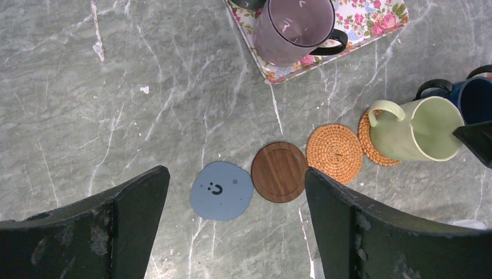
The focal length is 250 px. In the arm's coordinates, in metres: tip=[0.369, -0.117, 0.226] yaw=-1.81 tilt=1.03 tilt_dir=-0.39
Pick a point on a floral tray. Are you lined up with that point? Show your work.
Floral tray: pixel (369, 18)
Going straight down, the gripper lands at: (206, 170)
Offset right in the image ~ 0.271 m
Offset up in the image ~ 0.263 m
Image right, in the arm's axes = (cos(yaw), sin(yaw)) = (cos(-1.81), sin(-1.81)) = (-0.237, -0.972)
Image up, in the arm's axes = (-sin(yaw), cos(yaw)) = (0.972, -0.237)
Move = offset right * image right + offset up * image up = 0.271 * (-0.237, -0.972) + 0.263 * (0.972, -0.237) = (0.191, -0.326) m
Goal = tip + move = (0.369, -0.117) + (0.191, -0.326) = (0.560, -0.443) m
Length of the move = sqrt(0.191**2 + (-0.326)**2) = 0.378 m
Lined up (within 0.02 m)? 0.378 >= 0.02, so no
